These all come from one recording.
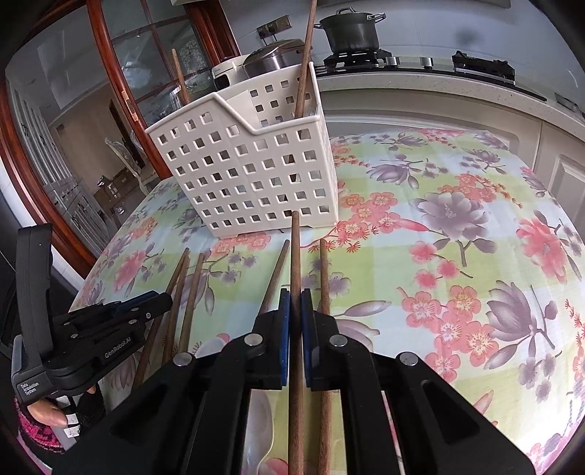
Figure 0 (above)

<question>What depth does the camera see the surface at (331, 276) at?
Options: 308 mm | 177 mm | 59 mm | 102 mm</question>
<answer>177 mm</answer>
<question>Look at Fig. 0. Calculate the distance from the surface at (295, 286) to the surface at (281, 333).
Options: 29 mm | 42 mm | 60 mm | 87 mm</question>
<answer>42 mm</answer>
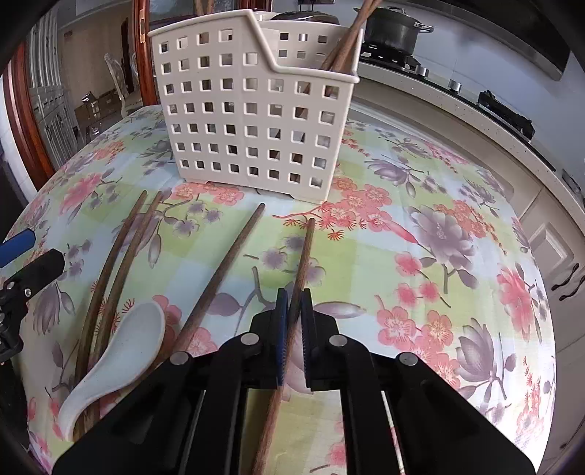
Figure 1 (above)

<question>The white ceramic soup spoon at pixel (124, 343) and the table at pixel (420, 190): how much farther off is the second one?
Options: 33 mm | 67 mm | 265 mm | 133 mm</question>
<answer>133 mm</answer>
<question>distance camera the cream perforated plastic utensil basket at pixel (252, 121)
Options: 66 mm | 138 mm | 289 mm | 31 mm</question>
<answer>138 mm</answer>
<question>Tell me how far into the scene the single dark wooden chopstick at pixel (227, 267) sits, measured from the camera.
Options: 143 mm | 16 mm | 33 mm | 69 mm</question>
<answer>143 mm</answer>
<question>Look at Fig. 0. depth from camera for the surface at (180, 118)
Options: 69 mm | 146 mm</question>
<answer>146 mm</answer>
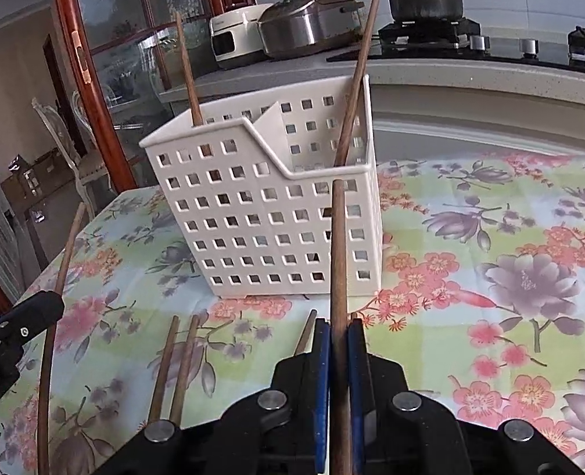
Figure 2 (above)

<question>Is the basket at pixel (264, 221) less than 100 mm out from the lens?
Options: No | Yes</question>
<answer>No</answer>
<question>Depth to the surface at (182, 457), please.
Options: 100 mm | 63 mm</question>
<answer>63 mm</answer>
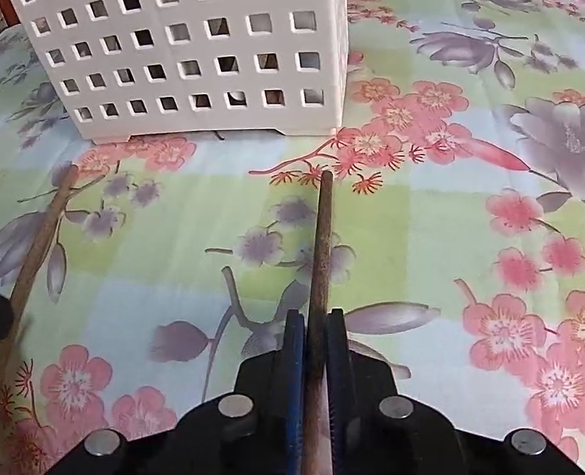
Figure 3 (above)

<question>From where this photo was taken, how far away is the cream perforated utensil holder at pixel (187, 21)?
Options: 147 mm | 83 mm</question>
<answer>147 mm</answer>
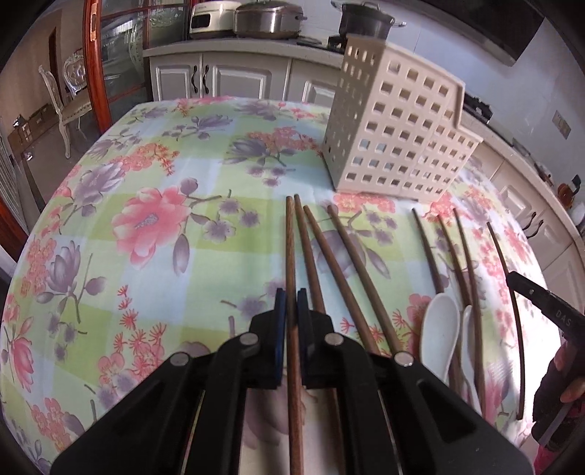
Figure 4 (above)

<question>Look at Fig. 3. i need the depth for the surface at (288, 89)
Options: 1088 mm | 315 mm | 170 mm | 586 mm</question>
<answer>170 mm</answer>
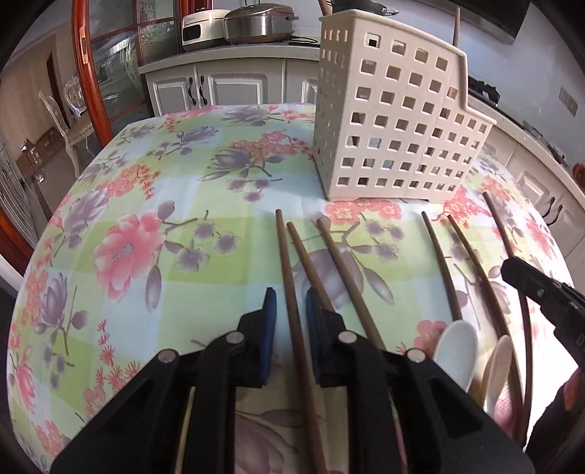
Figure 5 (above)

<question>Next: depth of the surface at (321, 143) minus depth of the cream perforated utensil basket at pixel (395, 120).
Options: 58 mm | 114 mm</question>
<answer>58 mm</answer>
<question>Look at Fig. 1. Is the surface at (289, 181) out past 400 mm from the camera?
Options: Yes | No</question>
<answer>No</answer>
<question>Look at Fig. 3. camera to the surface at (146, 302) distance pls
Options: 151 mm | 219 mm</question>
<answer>151 mm</answer>
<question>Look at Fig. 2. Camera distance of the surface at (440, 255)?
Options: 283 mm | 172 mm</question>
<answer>283 mm</answer>
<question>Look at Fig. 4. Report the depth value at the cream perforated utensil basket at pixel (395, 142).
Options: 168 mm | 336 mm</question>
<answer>168 mm</answer>
